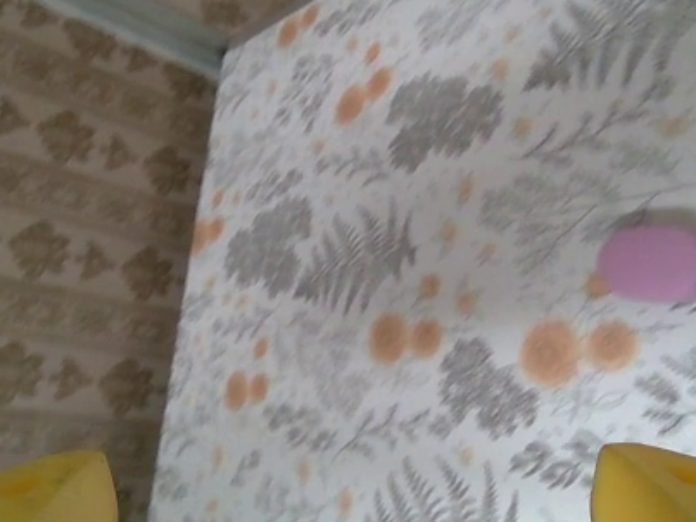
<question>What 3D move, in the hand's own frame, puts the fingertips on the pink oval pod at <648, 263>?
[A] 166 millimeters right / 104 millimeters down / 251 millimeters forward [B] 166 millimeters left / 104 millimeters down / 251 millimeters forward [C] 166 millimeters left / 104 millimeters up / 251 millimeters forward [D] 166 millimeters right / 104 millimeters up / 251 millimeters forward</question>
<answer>[A] 166 millimeters right / 104 millimeters down / 251 millimeters forward</answer>
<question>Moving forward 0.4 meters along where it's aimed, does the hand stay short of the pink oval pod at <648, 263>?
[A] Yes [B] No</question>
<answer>[B] No</answer>
